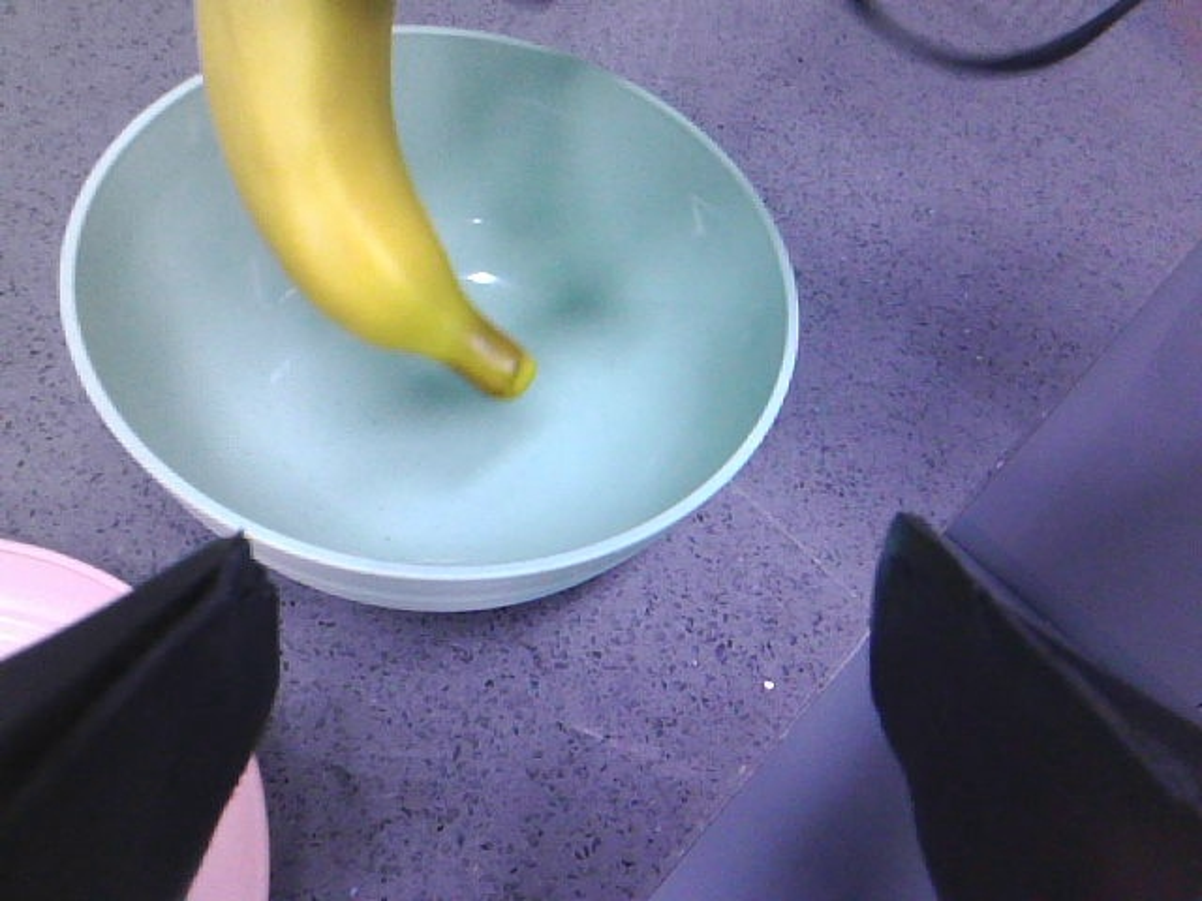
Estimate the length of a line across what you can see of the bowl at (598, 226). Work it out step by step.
Actual span ~ 19.0 cm
Edges: (93, 403), (780, 239)
Apparent span = sqrt((780 - 93)**2 + (403 - 239)**2) = 706 px
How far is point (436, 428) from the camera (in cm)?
32.2
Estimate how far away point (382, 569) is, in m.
0.20
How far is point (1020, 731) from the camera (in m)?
0.08
